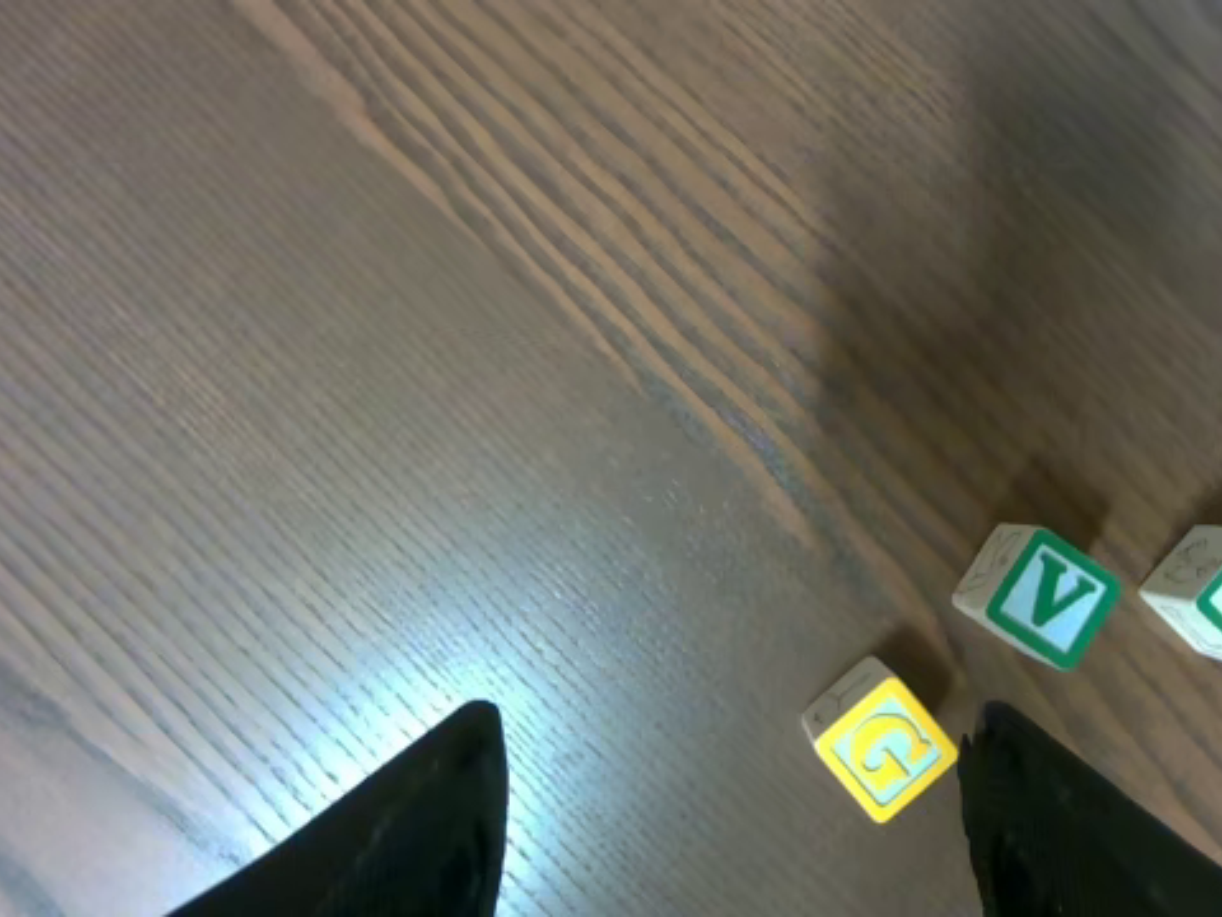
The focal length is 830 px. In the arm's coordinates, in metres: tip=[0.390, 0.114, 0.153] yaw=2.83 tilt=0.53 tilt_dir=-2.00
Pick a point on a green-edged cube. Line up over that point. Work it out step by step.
Green-edged cube: at (1037, 589)
Spot straight below the gripper: (688, 606)
Error right in the image ≈ 0.096 m
Error up in the image ≈ 0.008 m
Image right, in the arm's axes = (cos(yaw), sin(yaw)) = (cos(2.83), sin(2.83)) = (-0.952, 0.307)
Image up, in the arm's axes = (-sin(yaw), cos(yaw)) = (-0.307, -0.952)
Move = error right × image right + error up × image up = 0.096 × (-0.952, 0.307) + 0.008 × (-0.307, -0.952) = (-0.094, 0.022) m
Target = tip + move = (0.390, 0.114) + (-0.094, 0.022) = (0.296, 0.136) m
Distance to move = √((-0.094)² + 0.022²) = 0.097 m
Lined up before moving (within 0.02 m)? 0.097 ≥ 0.02, so no
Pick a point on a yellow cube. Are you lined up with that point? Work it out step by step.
Yellow cube: at (884, 747)
Spot straight below the gripper: (688, 606)
Error right in the image ≈ 0.053 m
Error up in the image ≈ -0.035 m
Image right, in the arm's axes = (cos(yaw), sin(yaw)) = (cos(2.83), sin(2.83)) = (-0.952, 0.307)
Image up, in the arm's axes = (-sin(yaw), cos(yaw)) = (-0.307, -0.952)
Move = error right × image right + error up × image up = 0.053 × (-0.952, 0.307) + (-0.035) × (-0.307, -0.952) = (-0.040, 0.050) m
Target = tip + move = (0.390, 0.114) + (-0.040, 0.050) = (0.350, 0.164) m
Distance to move = √((-0.040)² + 0.050²) = 0.064 m
Lined up (within 0.02 m)? 0.064 ≥ 0.02, so no
